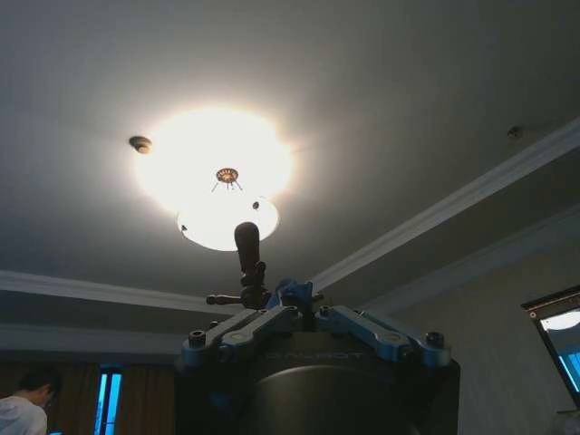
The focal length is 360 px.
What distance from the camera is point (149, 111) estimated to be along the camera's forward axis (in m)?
1.778

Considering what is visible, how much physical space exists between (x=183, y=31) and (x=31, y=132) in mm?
997

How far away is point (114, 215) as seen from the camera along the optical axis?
246.4cm

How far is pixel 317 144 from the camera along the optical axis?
2136 millimetres

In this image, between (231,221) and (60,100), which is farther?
(231,221)

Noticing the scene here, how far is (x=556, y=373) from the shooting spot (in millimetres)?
2834

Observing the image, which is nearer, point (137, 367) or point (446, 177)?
point (446, 177)

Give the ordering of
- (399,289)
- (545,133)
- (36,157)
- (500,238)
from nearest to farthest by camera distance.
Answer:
(36,157) < (545,133) < (500,238) < (399,289)

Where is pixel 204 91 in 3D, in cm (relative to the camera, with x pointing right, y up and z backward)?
(-39.6, 63.1, -172.3)

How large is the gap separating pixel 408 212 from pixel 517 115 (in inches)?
41.93

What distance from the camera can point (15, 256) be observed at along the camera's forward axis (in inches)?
107.53

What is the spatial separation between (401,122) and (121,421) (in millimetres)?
4661

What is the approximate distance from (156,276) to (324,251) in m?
1.609

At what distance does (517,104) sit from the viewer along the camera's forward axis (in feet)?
6.781

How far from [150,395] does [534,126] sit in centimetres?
508.0

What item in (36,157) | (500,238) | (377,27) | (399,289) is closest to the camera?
(377,27)

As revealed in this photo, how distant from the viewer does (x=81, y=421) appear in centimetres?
408.1

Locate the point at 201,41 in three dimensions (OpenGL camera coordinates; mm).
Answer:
(-361, 772, -1515)

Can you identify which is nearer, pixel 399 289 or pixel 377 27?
pixel 377 27

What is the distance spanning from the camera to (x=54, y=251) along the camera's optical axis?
9.005 ft

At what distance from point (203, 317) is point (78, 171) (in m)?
2.467

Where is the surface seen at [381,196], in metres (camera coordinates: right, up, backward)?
(0.733, 0.183, -2.695)

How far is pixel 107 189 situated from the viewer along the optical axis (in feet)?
7.331
